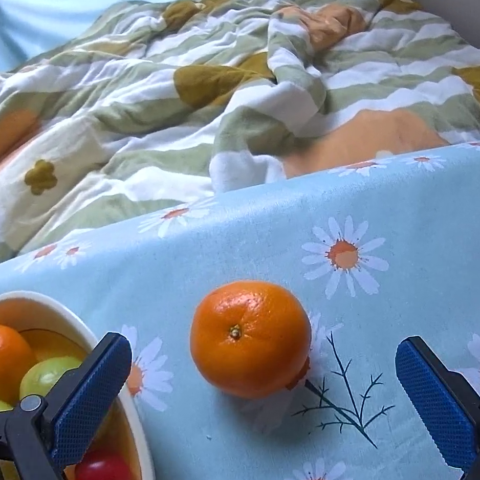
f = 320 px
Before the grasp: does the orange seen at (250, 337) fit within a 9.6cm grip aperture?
yes

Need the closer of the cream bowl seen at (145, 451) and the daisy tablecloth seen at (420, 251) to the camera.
the cream bowl

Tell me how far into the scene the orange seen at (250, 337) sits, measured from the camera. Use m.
approx. 0.129m

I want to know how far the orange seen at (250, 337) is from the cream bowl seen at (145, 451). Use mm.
approx. 77mm

